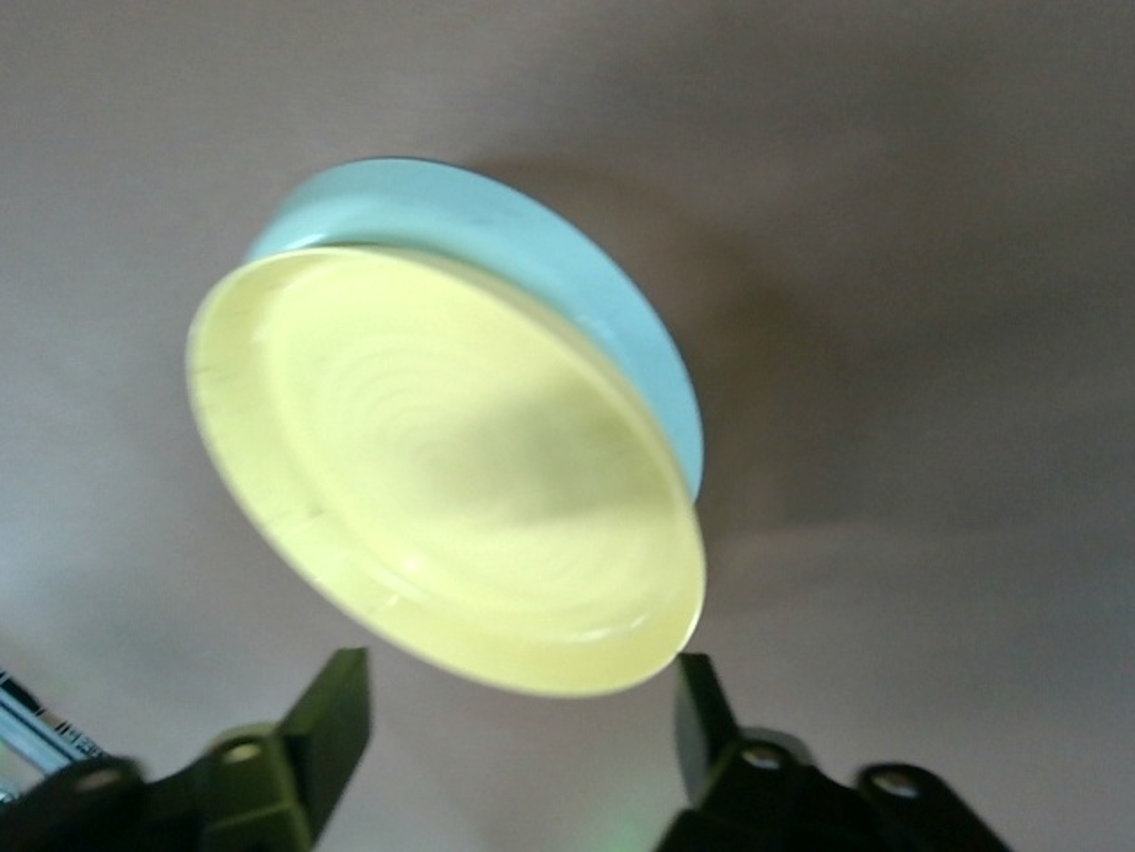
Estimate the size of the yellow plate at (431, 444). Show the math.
Real size ≈ 19.1 cm
Opposite edges: (209, 295), (691, 629)
Size in pixels = √((691 - 209)² + (629 - 295)²) = 586 px
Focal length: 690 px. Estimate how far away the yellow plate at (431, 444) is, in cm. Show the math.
Distance from the camera = focal length × real size / size in pixels = 690 × 19.1 / 586 = 22.5 cm
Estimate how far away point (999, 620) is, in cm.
21.5
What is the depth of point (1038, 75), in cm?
13.5
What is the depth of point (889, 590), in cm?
22.6
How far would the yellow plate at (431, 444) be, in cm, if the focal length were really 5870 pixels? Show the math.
Distance from the camera = focal length × real size / size in pixels = 5870 × 19.1 / 586 = 191.3 cm
